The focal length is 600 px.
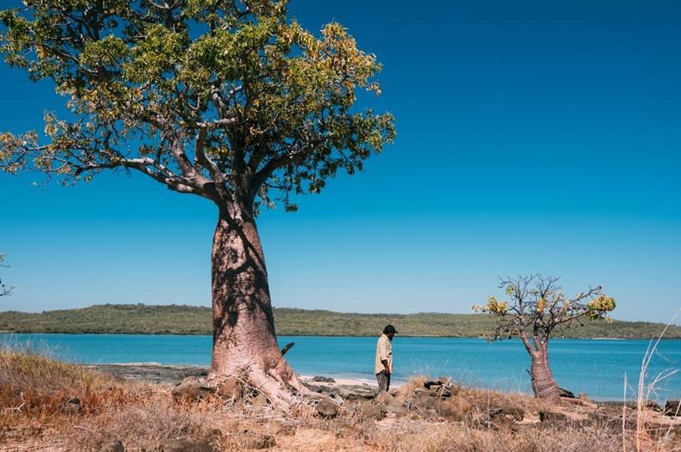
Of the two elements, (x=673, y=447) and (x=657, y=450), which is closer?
(x=657, y=450)

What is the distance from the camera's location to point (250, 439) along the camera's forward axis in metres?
7.61

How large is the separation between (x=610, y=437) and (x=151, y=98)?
9.33 metres

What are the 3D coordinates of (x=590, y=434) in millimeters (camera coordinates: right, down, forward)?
(2619, 2185, 6340)

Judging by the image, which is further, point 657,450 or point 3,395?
point 3,395

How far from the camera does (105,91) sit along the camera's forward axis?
11.2 meters

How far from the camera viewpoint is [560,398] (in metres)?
14.8

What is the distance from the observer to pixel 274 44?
11891 millimetres

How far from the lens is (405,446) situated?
7414mm

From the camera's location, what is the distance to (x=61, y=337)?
76312 mm

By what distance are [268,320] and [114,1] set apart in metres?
7.35

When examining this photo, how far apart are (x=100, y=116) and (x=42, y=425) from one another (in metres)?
5.97

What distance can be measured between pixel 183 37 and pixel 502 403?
10033 mm

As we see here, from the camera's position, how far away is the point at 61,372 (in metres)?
10.5

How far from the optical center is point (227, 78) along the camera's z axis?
11102 millimetres

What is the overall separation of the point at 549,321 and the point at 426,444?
9030mm

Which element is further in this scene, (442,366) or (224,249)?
(442,366)

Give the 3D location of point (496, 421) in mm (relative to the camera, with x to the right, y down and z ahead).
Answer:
(2456, 3082, 9516)

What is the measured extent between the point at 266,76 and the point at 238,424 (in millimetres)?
6734

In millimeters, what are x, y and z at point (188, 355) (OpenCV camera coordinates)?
(-12043, 10285, 47938)

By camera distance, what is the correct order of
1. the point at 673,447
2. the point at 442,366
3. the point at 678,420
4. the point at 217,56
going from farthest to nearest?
1. the point at 442,366
2. the point at 678,420
3. the point at 217,56
4. the point at 673,447

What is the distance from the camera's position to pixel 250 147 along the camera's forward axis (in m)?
13.2

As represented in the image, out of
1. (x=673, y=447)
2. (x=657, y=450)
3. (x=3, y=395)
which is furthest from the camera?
(x=3, y=395)
